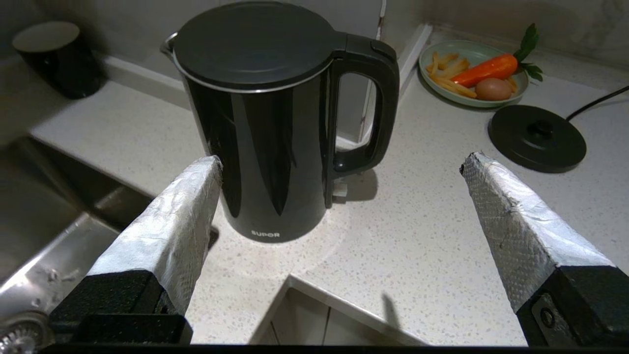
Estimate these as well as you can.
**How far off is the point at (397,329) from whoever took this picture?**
337 mm.

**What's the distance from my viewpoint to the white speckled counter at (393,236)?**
401 mm.

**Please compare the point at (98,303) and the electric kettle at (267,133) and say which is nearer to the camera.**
The point at (98,303).

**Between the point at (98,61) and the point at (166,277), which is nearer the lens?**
The point at (166,277).

